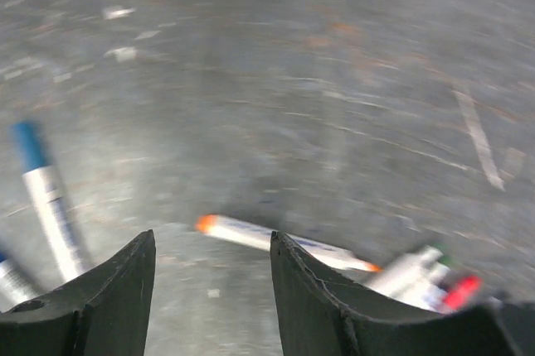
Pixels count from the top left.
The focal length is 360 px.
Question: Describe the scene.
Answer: Several white, marker-like items with coloured ends lie scattered on a worn grey surface. One has orange ends, others on the left have blue ends, and a few are grouped at the lower right. Two dark gripper fingers reach in from the bottom edge, and the image is blurry.

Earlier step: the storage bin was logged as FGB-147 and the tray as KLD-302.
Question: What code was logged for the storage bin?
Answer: The storage bin was logged as FGB-147.

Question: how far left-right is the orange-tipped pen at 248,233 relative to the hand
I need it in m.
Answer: 0.021 metres to the right

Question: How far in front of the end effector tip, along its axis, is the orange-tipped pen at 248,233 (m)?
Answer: Around 0.043 metres

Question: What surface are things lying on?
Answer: They are lying on a dark grey, scuffed surface with pale marks.

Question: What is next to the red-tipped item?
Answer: A white item with a green end lies next to it, at the lower right.

